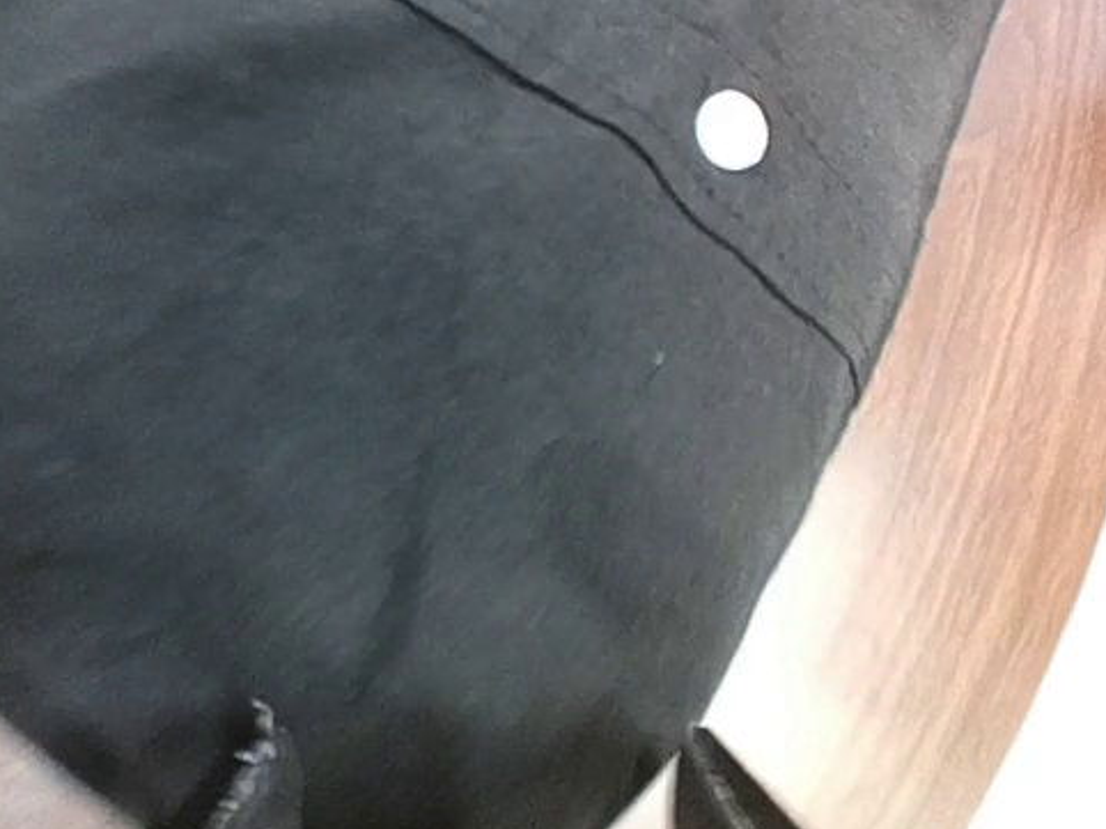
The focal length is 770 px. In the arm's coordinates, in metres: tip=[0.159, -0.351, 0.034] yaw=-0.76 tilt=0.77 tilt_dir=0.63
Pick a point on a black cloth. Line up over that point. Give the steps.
Black cloth: at (253, 299)
Going straight down, the gripper lands at: (461, 747)
Offset right in the image ≈ -0.036 m
Offset up in the image ≈ 0.070 m
Image right, in the arm's axes = (cos(yaw), sin(yaw)) = (cos(-0.76), sin(-0.76)) = (0.725, -0.689)
Image up, in the arm's axes = (-sin(yaw), cos(yaw)) = (0.689, 0.725)
Move = offset right × image right + offset up × image up = -0.036 × (0.725, -0.689) + 0.070 × (0.689, 0.725) = (0.022, 0.076) m
Target = tip + move = (0.159, -0.351) + (0.022, 0.076) = (0.181, -0.275) m
Distance to move = √(0.022² + 0.076²) = 0.079 m
Lined up already (within 0.02 m)? 0.079 ≥ 0.02, so no
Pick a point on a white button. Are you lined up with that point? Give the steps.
White button: at (733, 132)
Going straight down, the gripper lands at: (461, 747)
Offset right in the image ≈ 0.055 m
Offset up in the image ≈ 0.114 m
Image right, in the arm's axes = (cos(yaw), sin(yaw)) = (cos(-0.76), sin(-0.76)) = (0.725, -0.689)
Image up, in the arm's axes = (-sin(yaw), cos(yaw)) = (0.689, 0.725)
Move = offset right × image right + offset up × image up = 0.055 × (0.725, -0.689) + 0.114 × (0.689, 0.725) = (0.118, 0.045) m
Target = tip + move = (0.159, -0.351) + (0.118, 0.045) = (0.277, -0.306) m
Distance to move = √(0.118² + 0.045²) = 0.126 m
Lined up (within 0.02 m)? 0.126 ≥ 0.02, so no
